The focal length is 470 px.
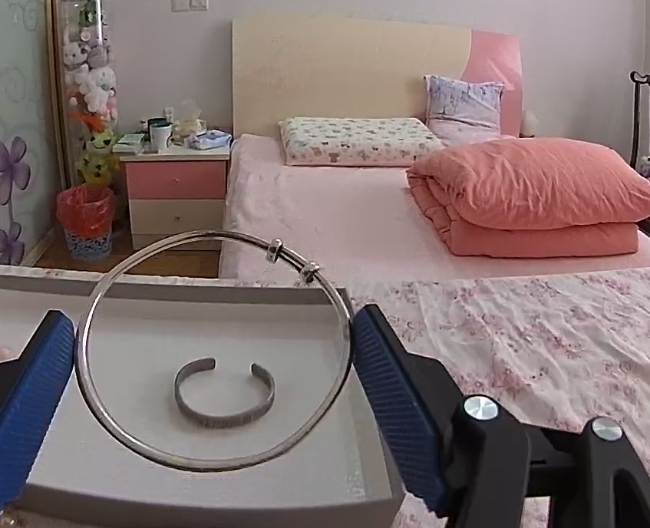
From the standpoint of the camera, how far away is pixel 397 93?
7.014 feet

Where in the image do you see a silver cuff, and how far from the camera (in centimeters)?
(223, 397), 30.7 centimeters

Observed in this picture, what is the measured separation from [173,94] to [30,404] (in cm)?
223.7

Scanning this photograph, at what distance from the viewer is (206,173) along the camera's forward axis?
189.4 cm

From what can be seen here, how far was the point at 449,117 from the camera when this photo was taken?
2086mm

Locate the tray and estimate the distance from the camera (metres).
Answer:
[216, 509], 0.194 metres

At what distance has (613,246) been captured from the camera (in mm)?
1196

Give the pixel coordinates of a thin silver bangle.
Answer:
(216, 455)

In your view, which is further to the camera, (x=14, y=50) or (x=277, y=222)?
(x=14, y=50)

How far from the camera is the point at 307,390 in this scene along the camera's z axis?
0.323 metres

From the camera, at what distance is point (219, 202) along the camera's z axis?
1.957 m

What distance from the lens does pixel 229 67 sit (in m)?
2.044

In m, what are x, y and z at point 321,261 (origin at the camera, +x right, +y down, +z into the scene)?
(-0.007, -0.007, 1.160)

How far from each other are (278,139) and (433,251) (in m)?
1.130

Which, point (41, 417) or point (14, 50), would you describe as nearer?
point (41, 417)

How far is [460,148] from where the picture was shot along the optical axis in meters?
1.373

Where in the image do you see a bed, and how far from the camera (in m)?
(369, 202), 1.506 m

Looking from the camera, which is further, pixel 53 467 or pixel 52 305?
pixel 52 305

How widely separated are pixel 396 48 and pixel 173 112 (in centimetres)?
110.8

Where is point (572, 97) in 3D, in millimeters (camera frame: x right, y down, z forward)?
(1495, -871, 2380)

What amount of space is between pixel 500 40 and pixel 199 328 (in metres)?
2.333
